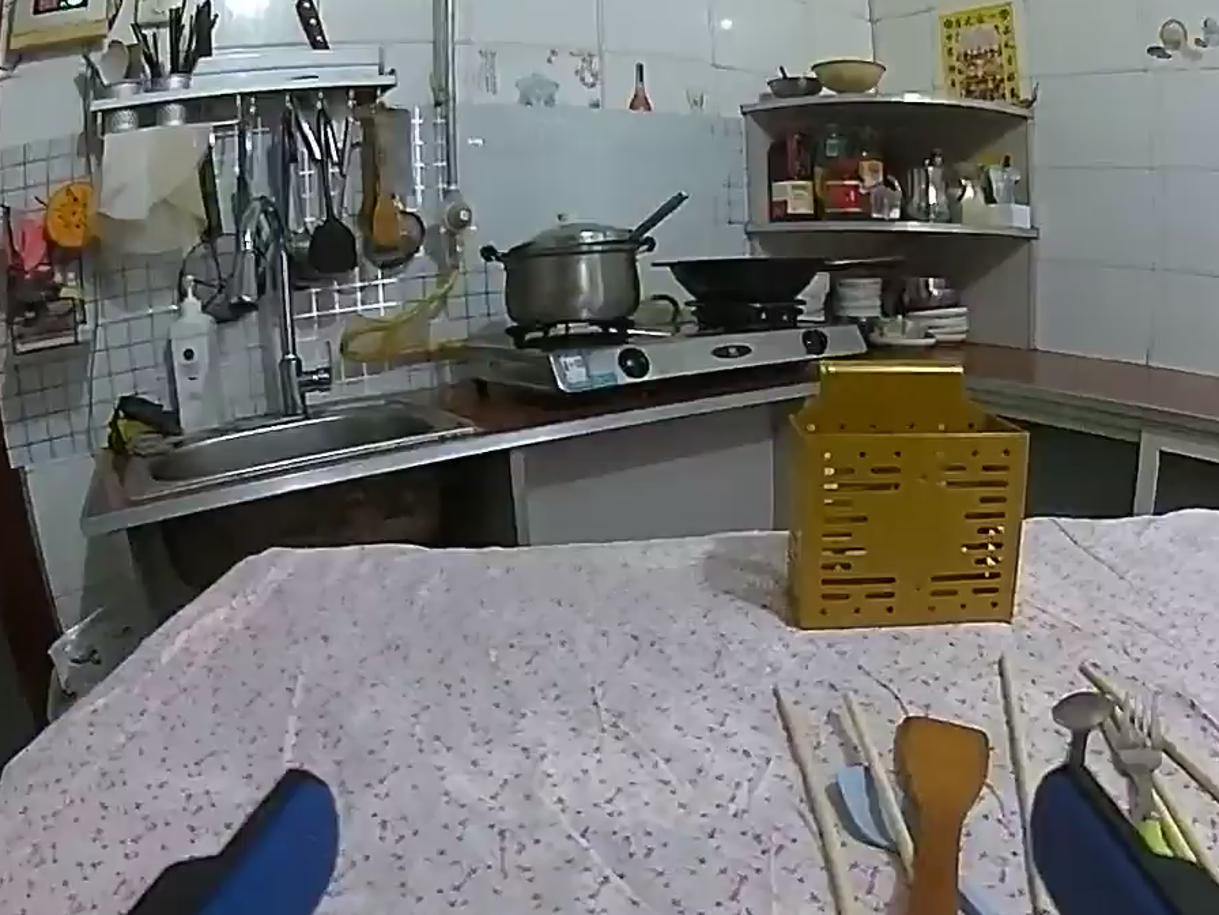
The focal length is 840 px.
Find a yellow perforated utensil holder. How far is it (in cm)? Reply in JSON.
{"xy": [904, 516], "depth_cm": 51.5}
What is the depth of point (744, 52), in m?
1.902
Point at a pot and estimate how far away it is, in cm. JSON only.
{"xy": [577, 271], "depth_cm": 136.7}
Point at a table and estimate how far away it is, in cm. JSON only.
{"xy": [475, 720], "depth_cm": 43.4}
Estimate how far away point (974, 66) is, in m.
1.904
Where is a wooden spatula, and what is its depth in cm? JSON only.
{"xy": [931, 857], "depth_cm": 30.3}
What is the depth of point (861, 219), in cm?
188.8
